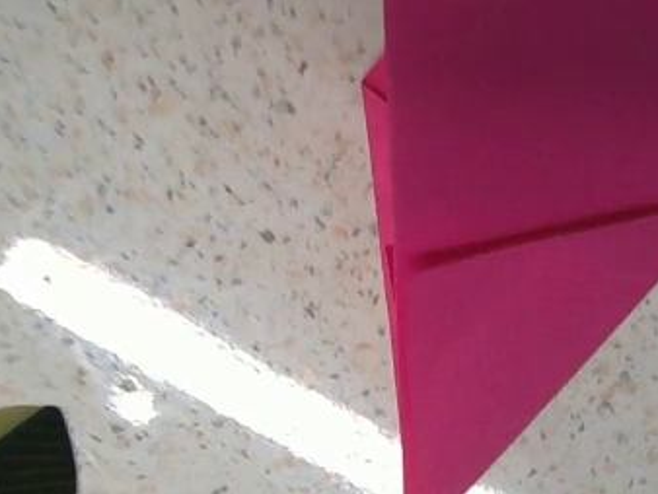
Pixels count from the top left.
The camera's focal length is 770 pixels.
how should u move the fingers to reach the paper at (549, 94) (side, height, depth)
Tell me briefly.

I'd say 35 mm to the right, 4 mm up and 108 mm forward.

